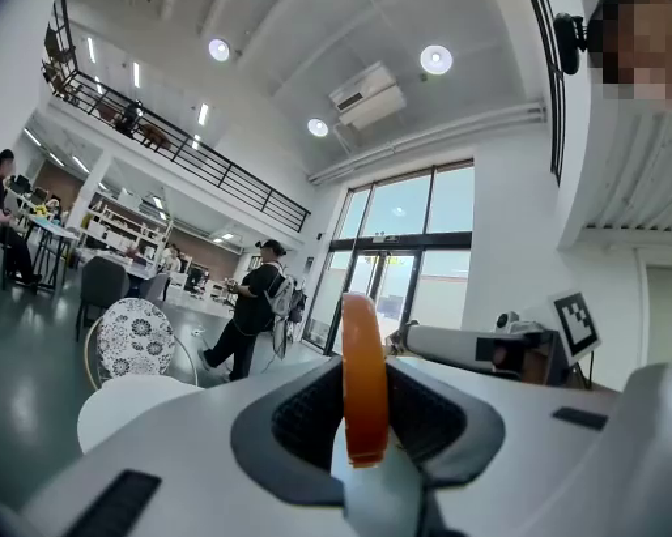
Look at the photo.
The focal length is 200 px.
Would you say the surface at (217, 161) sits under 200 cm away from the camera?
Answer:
no
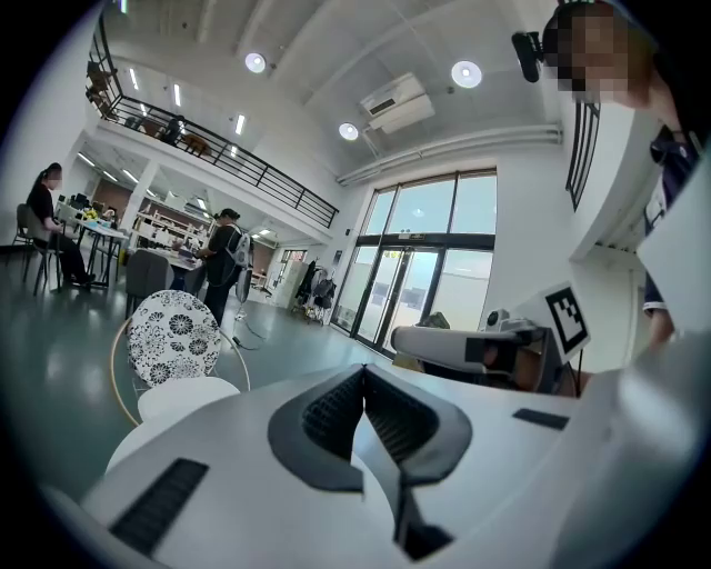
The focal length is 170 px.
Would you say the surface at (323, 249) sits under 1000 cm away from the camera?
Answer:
yes
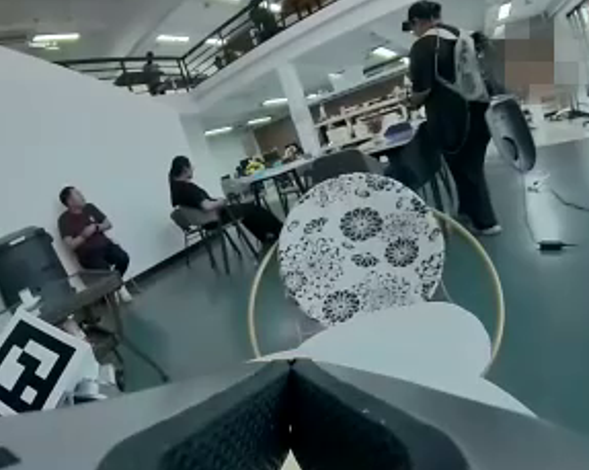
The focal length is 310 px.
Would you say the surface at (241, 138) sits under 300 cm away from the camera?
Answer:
no
